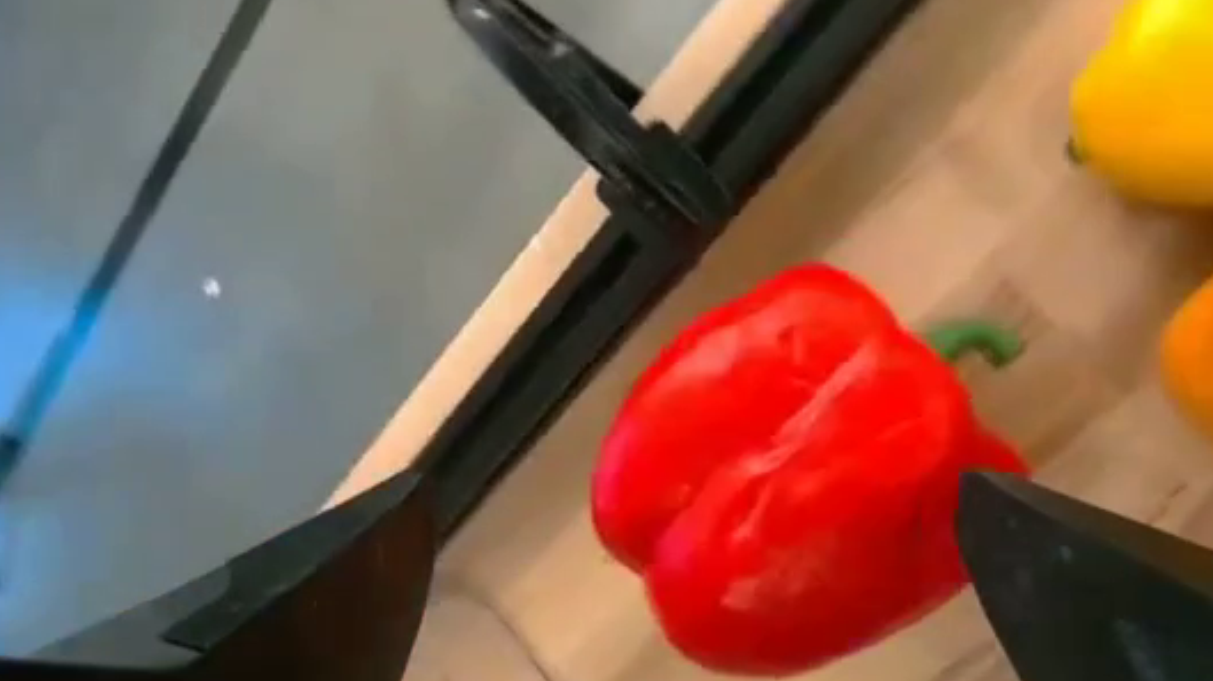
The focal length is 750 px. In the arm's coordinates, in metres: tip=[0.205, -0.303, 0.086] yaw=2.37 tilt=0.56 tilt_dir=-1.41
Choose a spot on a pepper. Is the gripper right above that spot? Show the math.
Pepper: at (778, 475)
Where the gripper would land: (771, 473)
Error right in the image ≈ 0.001 m
Error up in the image ≈ 0.000 m
Image right, in the arm's axes = (cos(yaw), sin(yaw)) = (cos(2.37), sin(2.37)) = (-0.717, 0.697)
Image up, in the arm's axes = (-sin(yaw), cos(yaw)) = (-0.697, -0.717)
Move = error right × image right + error up × image up = 0.001 × (-0.717, 0.697) + 0.000 × (-0.697, -0.717) = (-0.001, 0.001) m
Goal = tip + move = (0.205, -0.303) + (-0.001, 0.001) = (0.204, -0.302) m
Distance to move = √((-0.001)² + 0.001²) = 0.001 m
Lined up (within 0.02 m)? 0.001 < 0.02, so yes
